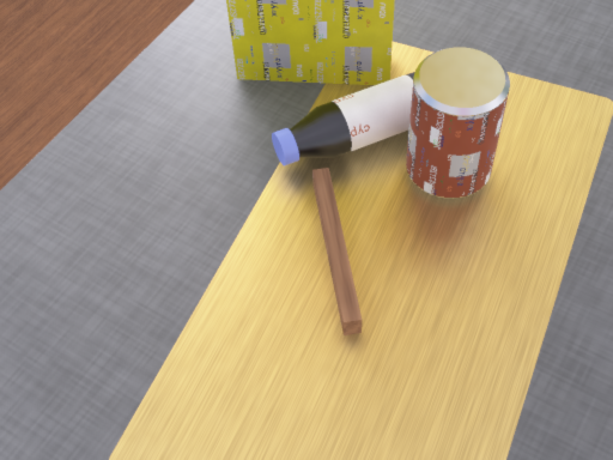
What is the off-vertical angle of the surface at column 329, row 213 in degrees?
90
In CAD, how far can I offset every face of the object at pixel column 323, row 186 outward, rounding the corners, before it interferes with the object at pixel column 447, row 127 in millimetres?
68
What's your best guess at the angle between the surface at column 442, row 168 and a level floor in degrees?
90
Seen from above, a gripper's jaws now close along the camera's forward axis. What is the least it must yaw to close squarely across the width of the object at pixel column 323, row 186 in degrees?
81
